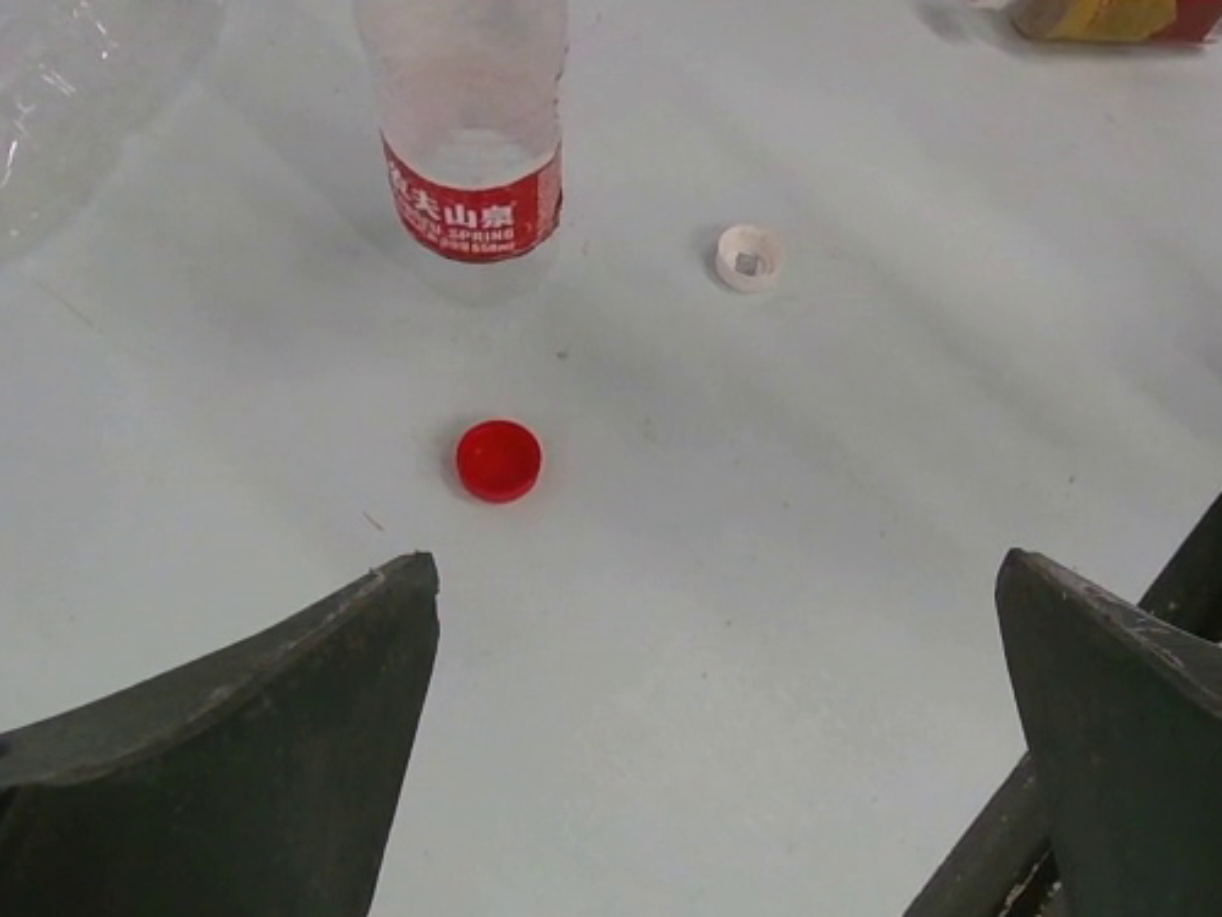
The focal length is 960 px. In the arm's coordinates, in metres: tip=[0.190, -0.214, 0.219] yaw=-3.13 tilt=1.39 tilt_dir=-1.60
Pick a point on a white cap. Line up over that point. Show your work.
White cap: pixel (751, 253)
Spot straight below the gripper: (602, 799)
Gap right in the picture: about 0.055 m
Gap up in the picture: about 0.245 m
Picture right, in the arm's axes = (cos(yaw), sin(yaw)) = (cos(-3.13), sin(-3.13)) = (-1.000, -0.012)
Picture up, in the arm's axes = (-sin(yaw), cos(yaw)) = (0.012, -1.000)
Move = gap right * picture right + gap up * picture up = 0.055 * (-1.000, -0.012) + 0.245 * (0.012, -1.000) = (-0.052, -0.246) m
Target = tip + move = (0.190, -0.214) + (-0.052, -0.246) = (0.138, -0.460) m
Distance to move = sqrt((-0.052)^2 + (-0.246)^2) = 0.251 m
Lined up before the move (within 0.02 m)? 0.251 >= 0.02, so no
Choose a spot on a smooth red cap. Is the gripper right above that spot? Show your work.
Smooth red cap: pixel (502, 453)
Spot straight below the gripper: (602, 799)
Gap right in the picture: about -0.048 m
Gap up in the picture: about 0.128 m
Picture right, in the arm's axes = (cos(yaw), sin(yaw)) = (cos(-3.13), sin(-3.13)) = (-1.000, -0.012)
Picture up, in the arm's axes = (-sin(yaw), cos(yaw)) = (0.012, -1.000)
Move = gap right * picture right + gap up * picture up = -0.048 * (-1.000, -0.012) + 0.128 * (0.012, -1.000) = (0.050, -0.127) m
Target = tip + move = (0.190, -0.214) + (0.050, -0.127) = (0.240, -0.341) m
Distance to move = sqrt(0.050^2 + (-0.127)^2) = 0.136 m
Lined up (within 0.02 m)? 0.136 >= 0.02, so no
